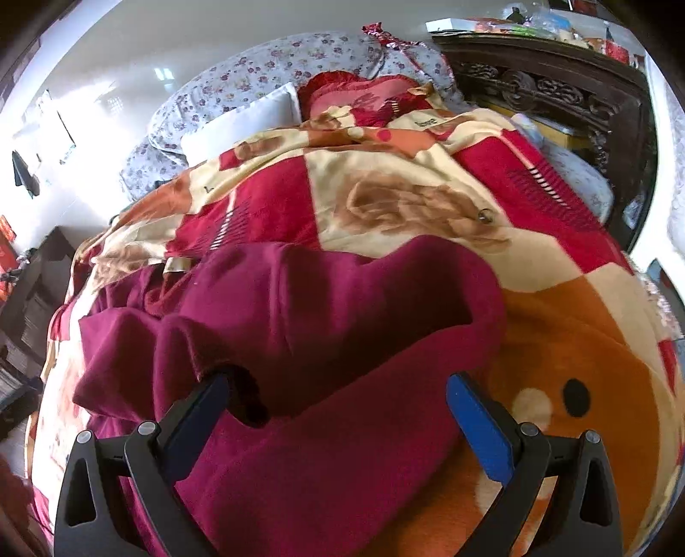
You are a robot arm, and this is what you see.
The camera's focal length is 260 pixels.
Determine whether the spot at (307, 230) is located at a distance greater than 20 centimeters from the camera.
Yep
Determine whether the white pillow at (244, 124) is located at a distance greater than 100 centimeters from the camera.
Nope
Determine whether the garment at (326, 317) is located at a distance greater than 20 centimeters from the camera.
Nope
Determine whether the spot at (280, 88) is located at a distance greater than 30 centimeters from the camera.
Yep
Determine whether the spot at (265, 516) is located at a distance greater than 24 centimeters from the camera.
Nope
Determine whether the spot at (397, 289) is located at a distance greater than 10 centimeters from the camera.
Yep
